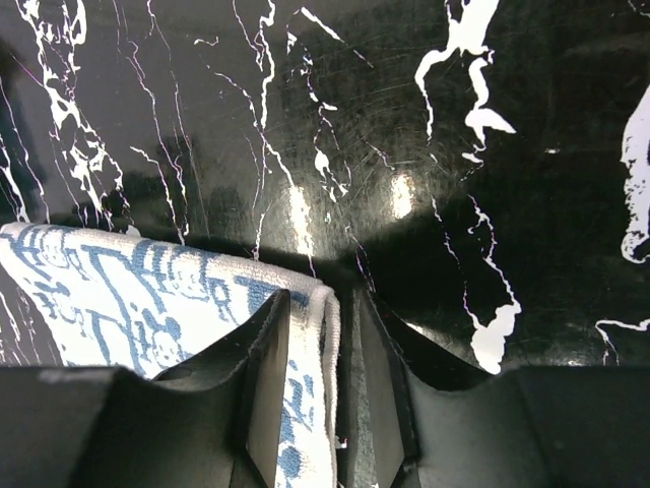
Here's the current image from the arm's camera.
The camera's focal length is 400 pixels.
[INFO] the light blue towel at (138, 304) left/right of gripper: left
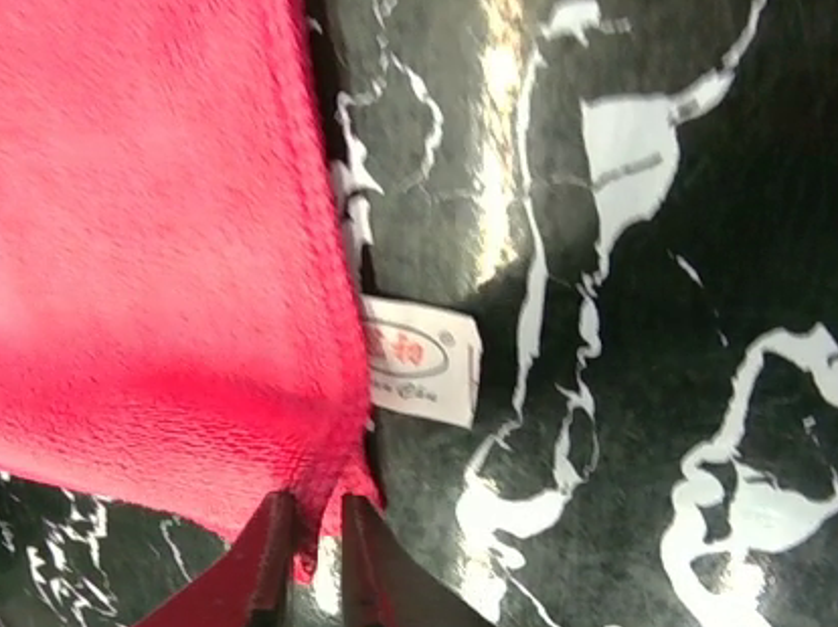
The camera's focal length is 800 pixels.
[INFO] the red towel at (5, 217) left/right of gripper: left
